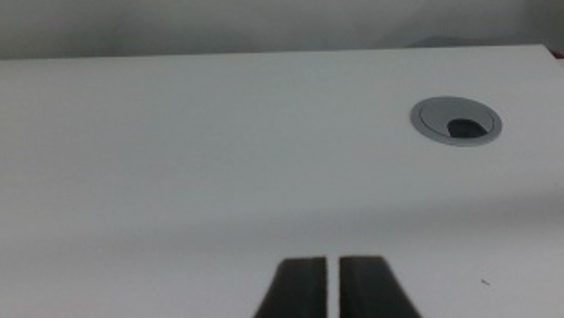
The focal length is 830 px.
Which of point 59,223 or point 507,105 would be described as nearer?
point 59,223

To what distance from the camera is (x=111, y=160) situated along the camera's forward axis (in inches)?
18.40

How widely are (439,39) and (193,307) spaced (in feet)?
1.146

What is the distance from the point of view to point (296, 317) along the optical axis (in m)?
0.098

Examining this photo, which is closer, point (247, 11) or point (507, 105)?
point (507, 105)

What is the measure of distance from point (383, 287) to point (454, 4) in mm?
548

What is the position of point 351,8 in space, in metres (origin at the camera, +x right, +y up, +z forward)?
(0.052, 0.111, 0.606)

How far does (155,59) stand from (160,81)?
32 millimetres

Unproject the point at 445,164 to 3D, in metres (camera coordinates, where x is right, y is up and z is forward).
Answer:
(0.094, -0.003, 0.479)

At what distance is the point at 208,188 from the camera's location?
44.9 cm

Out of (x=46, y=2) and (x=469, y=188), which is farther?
(x=46, y=2)

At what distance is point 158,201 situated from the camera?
0.438 meters

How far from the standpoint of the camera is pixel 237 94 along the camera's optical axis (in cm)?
54.1

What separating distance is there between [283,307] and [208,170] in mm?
367

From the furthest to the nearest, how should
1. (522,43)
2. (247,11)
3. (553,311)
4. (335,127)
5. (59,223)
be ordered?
(522,43) > (247,11) > (335,127) > (59,223) > (553,311)

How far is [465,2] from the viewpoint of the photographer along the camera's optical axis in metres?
0.626

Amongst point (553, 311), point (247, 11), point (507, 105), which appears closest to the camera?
point (553, 311)

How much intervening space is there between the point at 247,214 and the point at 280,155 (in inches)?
2.32

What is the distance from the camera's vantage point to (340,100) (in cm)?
54.0

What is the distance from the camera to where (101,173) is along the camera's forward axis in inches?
17.97

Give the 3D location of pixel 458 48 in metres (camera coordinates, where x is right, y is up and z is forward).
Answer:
(0.133, 0.083, 0.619)

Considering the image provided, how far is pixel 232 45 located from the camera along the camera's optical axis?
60.0 centimetres

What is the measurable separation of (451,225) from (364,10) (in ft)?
0.758
